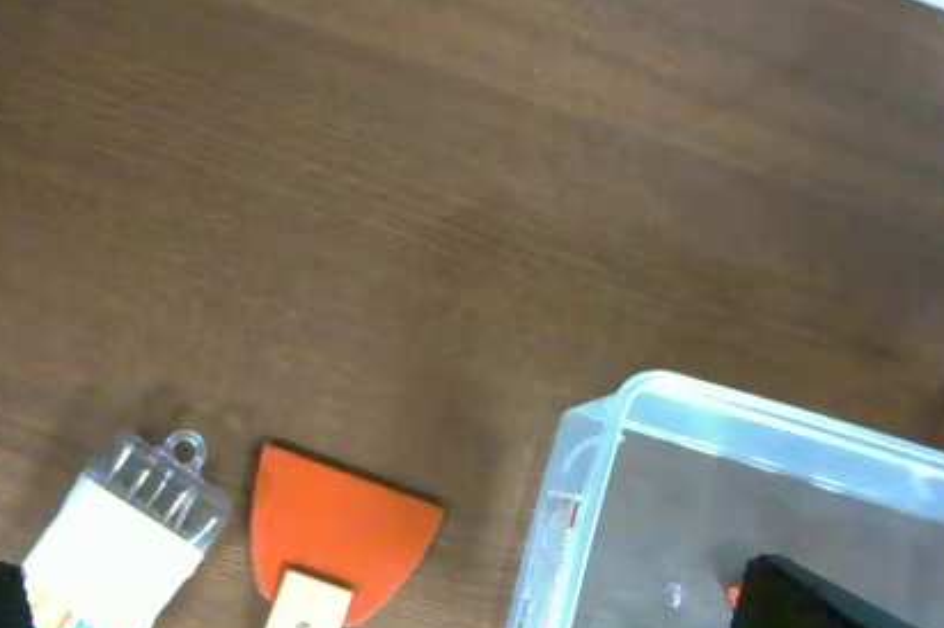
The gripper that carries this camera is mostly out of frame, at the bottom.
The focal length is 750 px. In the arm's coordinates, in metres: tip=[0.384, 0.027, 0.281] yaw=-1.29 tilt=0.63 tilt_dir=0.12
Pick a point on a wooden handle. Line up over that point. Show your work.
Wooden handle: pixel (308, 613)
Where the gripper would land: (323, 495)
Error right in the picture ≈ -0.005 m
Error up in the picture ≈ -0.055 m
Picture right, in the arm's axes = (cos(yaw), sin(yaw)) = (cos(-1.29), sin(-1.29)) = (0.277, -0.961)
Picture up, in the arm's axes = (-sin(yaw), cos(yaw)) = (0.961, 0.277)
Move = error right × picture right + error up × picture up = -0.005 × (0.277, -0.961) + (-0.055) × (0.961, 0.277) = (-0.054, -0.010) m
Goal = tip + move = (0.384, 0.027) + (-0.054, -0.010) = (0.330, 0.017) m
Length of the move = √((-0.054)² + (-0.010)²) = 0.055 m
Already lined up (within 0.02 m)? 0.055 ≥ 0.02, so no
